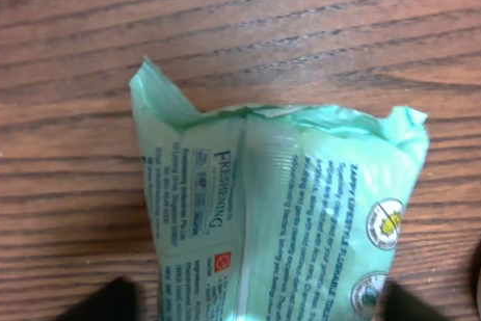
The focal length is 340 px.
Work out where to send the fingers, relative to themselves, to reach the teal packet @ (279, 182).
Right: 0.7 cm; up: 3.4 cm; forward: 0.4 cm.
